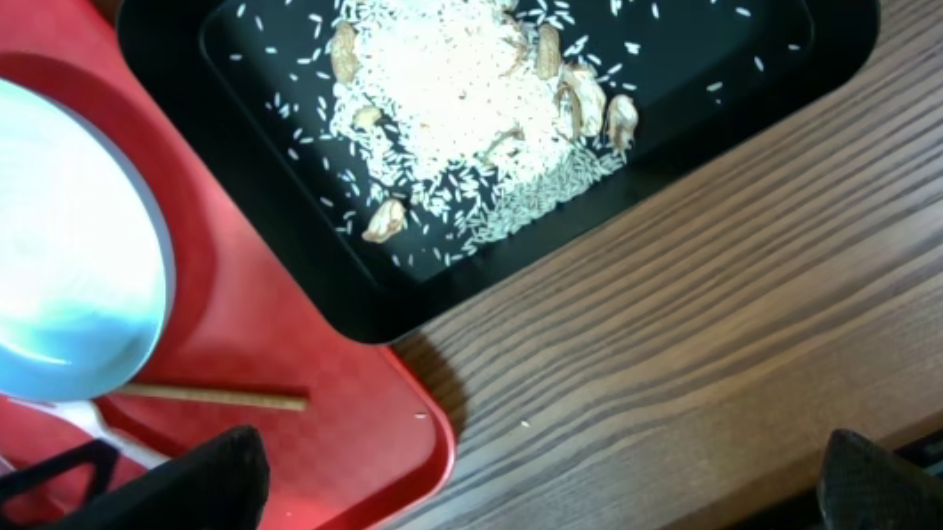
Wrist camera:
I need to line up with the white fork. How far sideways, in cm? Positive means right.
-28.7
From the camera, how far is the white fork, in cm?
35.2
